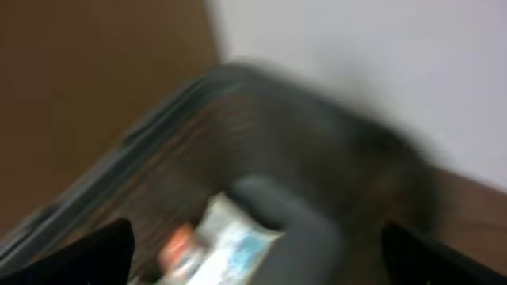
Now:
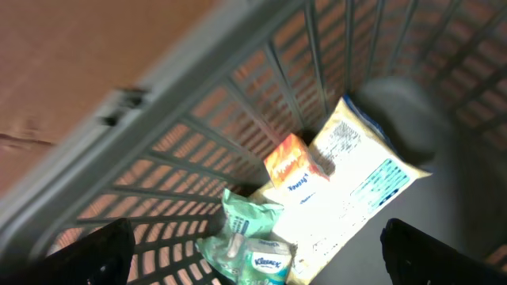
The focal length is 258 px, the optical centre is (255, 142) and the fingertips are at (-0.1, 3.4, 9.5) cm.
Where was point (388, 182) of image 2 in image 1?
[253, 247]
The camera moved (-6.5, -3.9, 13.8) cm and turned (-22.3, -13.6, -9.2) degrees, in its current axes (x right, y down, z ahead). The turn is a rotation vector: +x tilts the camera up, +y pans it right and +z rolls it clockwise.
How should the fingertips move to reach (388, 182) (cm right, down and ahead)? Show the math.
Same point in image 1: (253, 247)
Lens distortion: small
Corrected for the turn = (253, 247) rotated by (22.3, 13.6, 9.2) degrees = (305, 146)
Disparity in x = 305 - 388 = -83 px
Pixels from centre = 305 - 255 = 50 px
Depth = (focal length × move right - pixels from centre × move ahead) / disparity = (258 × (-6.5) - 50 × 13.8) / (-83) = (-1677 - 690) / (-83) = -2367 / (-83) = 28.5 cm
Right of the camera ≈ 14.8 cm
Down from the camera ≈ 4.4 cm
Offset = (right, down, depth) - fingertips = (14.8, 4.4, 28.5) - (-0.1, 3.4, 9.5) = (14.9, 1.0, 19.0) cm
Would closing now pinch that exact spot? no
